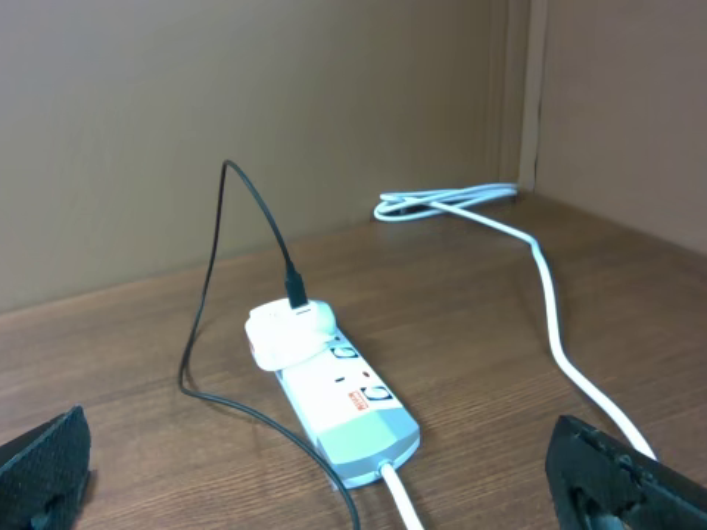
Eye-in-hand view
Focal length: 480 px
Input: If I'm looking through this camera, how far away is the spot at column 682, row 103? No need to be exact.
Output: 0.50 metres, roughly.
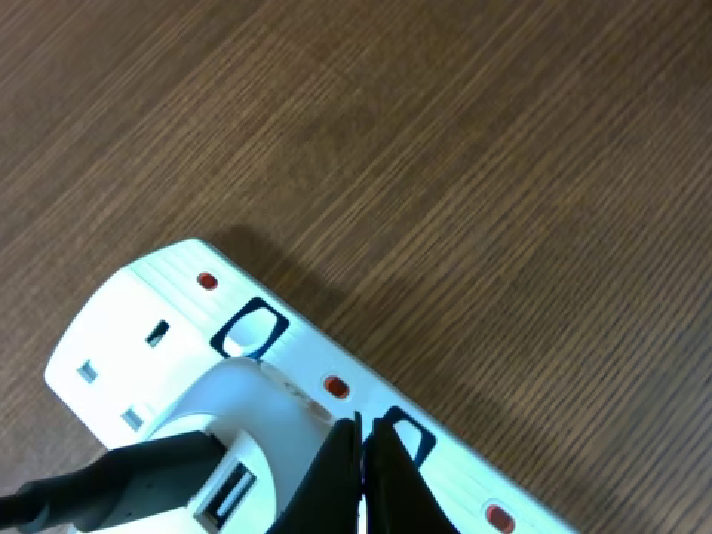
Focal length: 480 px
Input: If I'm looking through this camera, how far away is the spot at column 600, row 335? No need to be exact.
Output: 0.15 metres, roughly.
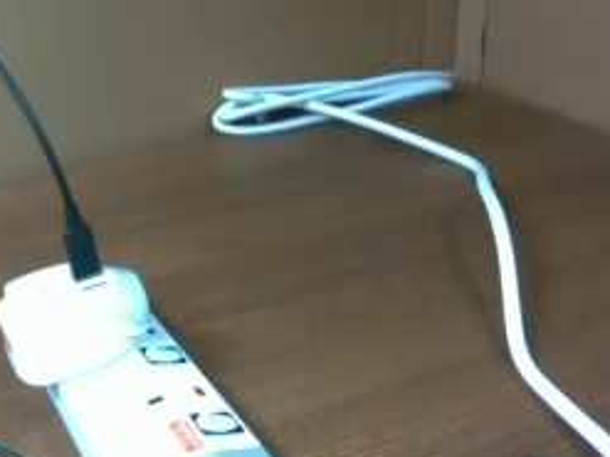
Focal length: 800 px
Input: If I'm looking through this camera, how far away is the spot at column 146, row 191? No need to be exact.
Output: 0.58 metres, roughly.
